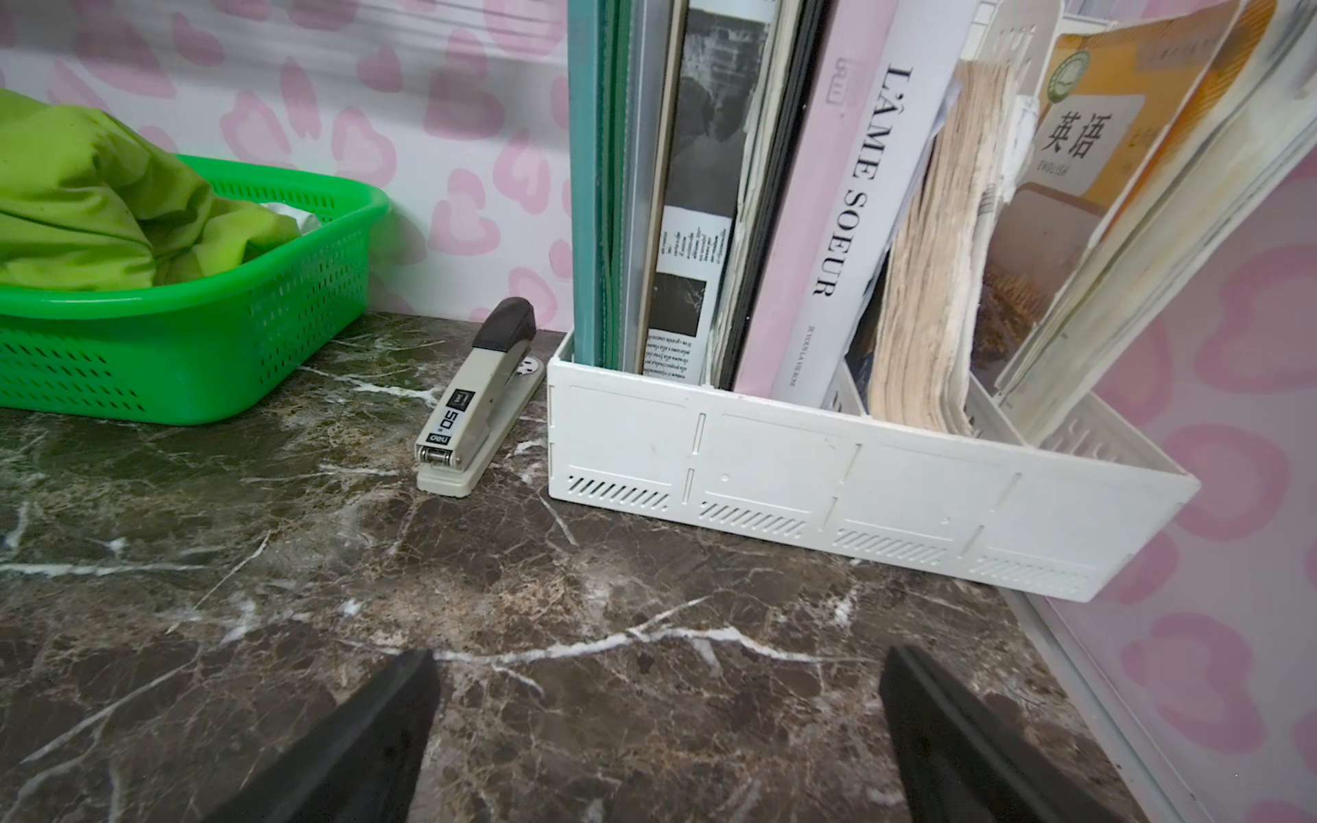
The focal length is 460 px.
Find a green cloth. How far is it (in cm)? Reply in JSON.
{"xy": [112, 218], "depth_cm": 22.1}
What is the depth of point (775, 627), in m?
0.238
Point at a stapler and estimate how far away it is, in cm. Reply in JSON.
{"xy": [501, 375], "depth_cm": 31.2}
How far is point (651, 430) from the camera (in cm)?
24.9
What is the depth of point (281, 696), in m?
0.186
